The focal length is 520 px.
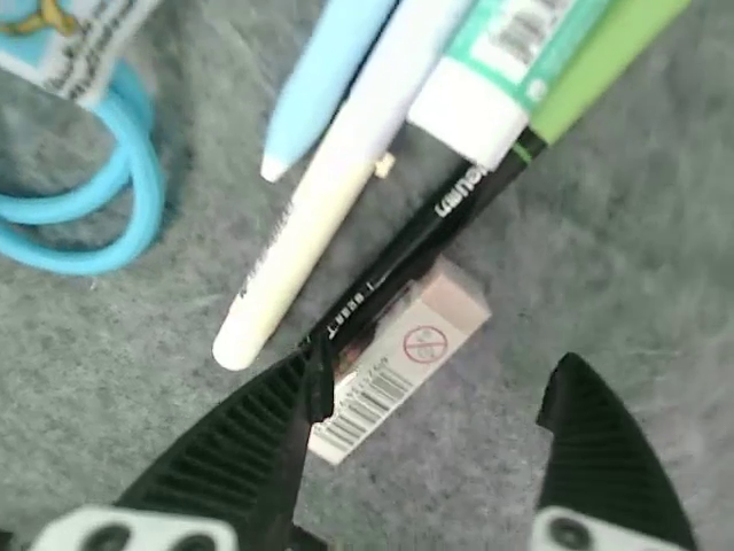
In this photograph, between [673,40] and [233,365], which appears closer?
[673,40]

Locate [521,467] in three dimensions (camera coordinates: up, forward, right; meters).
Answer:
(-0.056, 0.151, 0.042)

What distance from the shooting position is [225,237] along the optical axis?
123 millimetres

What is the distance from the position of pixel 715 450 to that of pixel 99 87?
179mm

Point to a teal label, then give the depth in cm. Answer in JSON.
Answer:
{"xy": [516, 68], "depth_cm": 8.7}

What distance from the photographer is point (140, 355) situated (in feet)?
0.46

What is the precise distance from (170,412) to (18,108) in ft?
0.28

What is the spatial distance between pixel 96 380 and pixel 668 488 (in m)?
0.14

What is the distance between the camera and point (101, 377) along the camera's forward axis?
142 mm

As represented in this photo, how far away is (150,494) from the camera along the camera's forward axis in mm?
78

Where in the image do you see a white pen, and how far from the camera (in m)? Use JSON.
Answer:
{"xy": [328, 195], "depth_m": 0.109}

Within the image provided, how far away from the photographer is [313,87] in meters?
0.10

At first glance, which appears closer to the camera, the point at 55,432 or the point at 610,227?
the point at 610,227

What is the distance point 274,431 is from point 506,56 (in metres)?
0.08

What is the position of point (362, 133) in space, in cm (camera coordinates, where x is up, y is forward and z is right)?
(2.8, 10.3, -0.3)

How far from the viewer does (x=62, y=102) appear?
11.1 cm

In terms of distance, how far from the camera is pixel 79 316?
0.13m

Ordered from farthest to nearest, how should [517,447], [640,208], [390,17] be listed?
[517,447]
[640,208]
[390,17]

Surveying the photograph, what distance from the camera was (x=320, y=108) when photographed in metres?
0.10
